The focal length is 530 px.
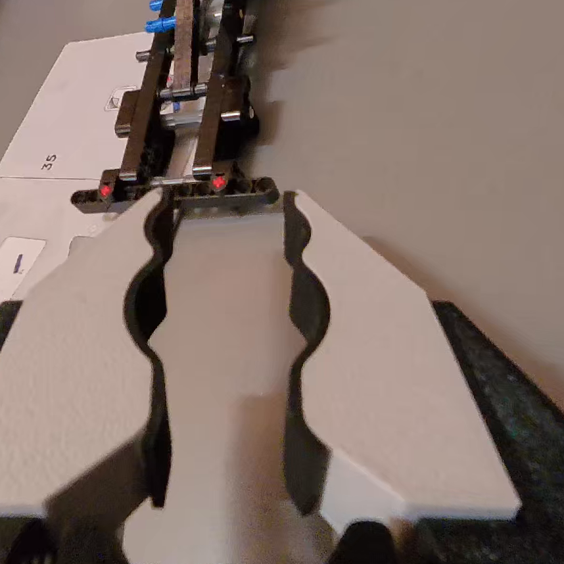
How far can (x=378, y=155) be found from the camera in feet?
0.650

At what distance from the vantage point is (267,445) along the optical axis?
16.5 centimetres

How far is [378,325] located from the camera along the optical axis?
0.093 metres

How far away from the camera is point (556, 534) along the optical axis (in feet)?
0.216

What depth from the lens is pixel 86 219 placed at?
230 millimetres

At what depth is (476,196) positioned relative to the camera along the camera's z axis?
0.589 ft

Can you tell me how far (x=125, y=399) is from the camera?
0.076m

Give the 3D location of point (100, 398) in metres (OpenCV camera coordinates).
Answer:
(-0.027, 0.017, 0.076)

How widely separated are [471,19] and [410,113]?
0.163 feet

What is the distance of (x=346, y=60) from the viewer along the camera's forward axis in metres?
0.224

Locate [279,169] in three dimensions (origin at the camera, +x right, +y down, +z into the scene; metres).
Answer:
(-0.002, -0.046, 0.210)

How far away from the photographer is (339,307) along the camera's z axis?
3.78 inches

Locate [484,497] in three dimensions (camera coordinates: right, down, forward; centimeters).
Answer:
(2.4, 2.6, 6.9)
